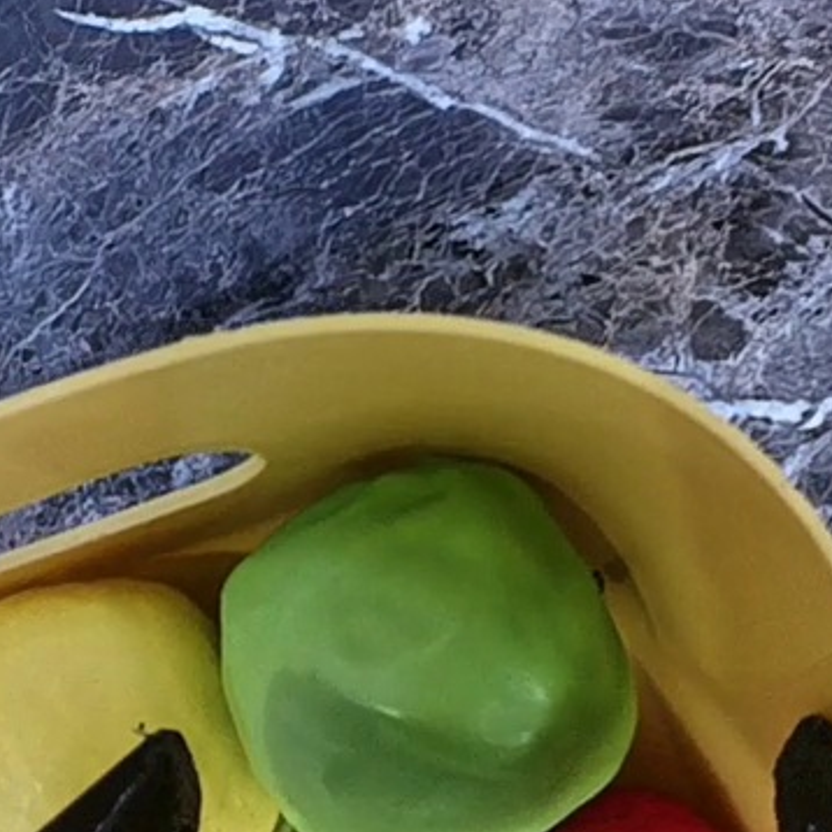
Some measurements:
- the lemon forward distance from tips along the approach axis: 0.8 inches
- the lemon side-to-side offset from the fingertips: left: 3.0 inches
